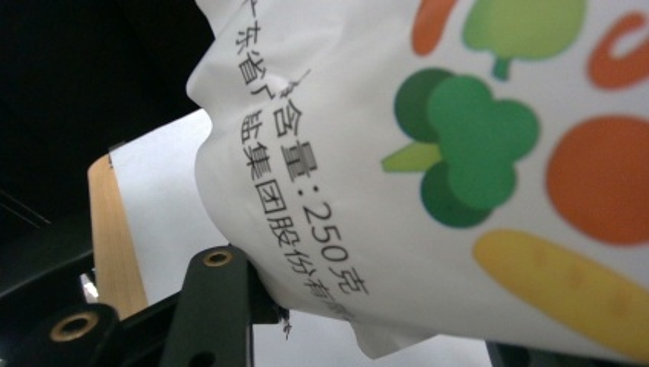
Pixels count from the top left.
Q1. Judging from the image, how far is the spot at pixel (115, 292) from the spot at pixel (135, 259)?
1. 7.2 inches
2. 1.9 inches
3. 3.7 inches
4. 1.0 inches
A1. 4.

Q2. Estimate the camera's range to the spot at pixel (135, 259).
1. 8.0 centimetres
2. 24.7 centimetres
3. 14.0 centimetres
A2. 2.

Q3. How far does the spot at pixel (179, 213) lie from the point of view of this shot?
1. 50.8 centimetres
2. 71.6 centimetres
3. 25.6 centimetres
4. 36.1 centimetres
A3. 3.

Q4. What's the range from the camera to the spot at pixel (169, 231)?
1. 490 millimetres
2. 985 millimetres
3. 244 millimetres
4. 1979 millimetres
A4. 3.

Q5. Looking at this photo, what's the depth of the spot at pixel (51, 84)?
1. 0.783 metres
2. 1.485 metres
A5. 1.

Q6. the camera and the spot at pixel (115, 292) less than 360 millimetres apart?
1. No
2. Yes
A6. 2.

